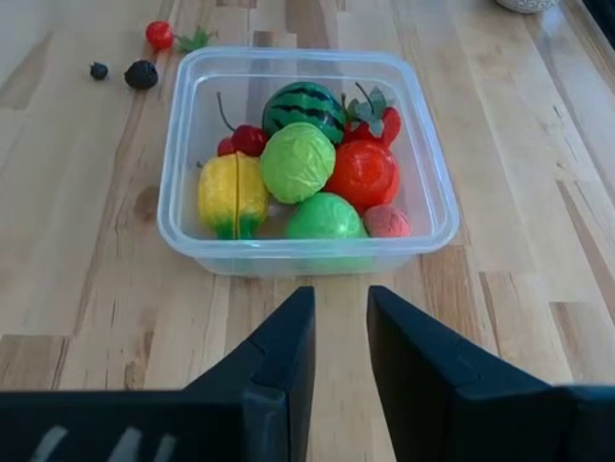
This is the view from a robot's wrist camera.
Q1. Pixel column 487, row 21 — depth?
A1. About 50.2 centimetres

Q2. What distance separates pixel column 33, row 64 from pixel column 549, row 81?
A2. About 51.3 centimetres

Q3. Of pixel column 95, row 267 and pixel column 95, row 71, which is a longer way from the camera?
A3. Pixel column 95, row 71

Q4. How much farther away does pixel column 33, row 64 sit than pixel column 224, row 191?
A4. About 11.0 centimetres

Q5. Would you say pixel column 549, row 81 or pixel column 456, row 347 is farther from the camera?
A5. Pixel column 549, row 81

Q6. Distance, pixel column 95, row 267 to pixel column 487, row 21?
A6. About 50.5 centimetres

